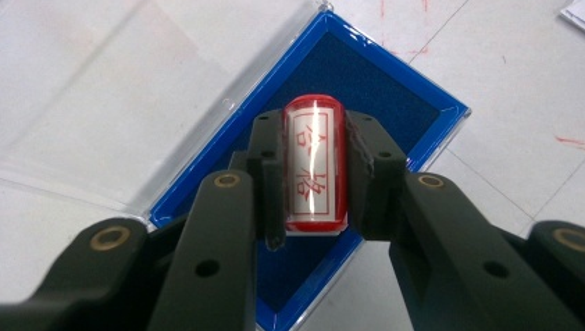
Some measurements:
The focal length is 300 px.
**In this image, which is closer: the single stamp at <313, 166> or the spot at pixel <104, 74>?**
the single stamp at <313, 166>

**Distance between the single stamp at <313, 166> and the spot at pixel <152, 296> please
In cm, please.**
5.9 cm

**Any idea how far the spot at pixel <161, 224> is from the spot at pixel <225, 239>? In cm, please.**
9.2 cm

**Which object lies further away from the lens, the spot at pixel <152, 296> or the spot at pixel <161, 224>?**
the spot at pixel <161, 224>

